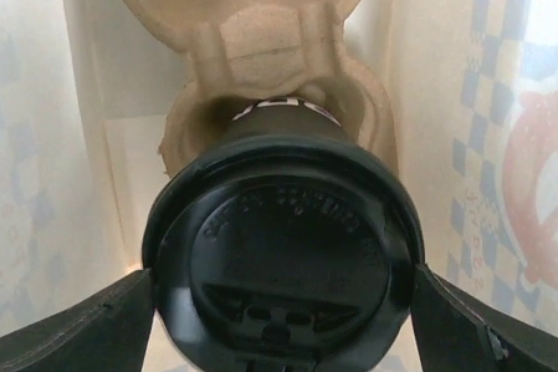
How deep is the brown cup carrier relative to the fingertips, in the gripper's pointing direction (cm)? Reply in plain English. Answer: Roughly 11 cm.
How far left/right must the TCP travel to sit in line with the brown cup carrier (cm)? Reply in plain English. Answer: Best guess: 1 cm to the left.
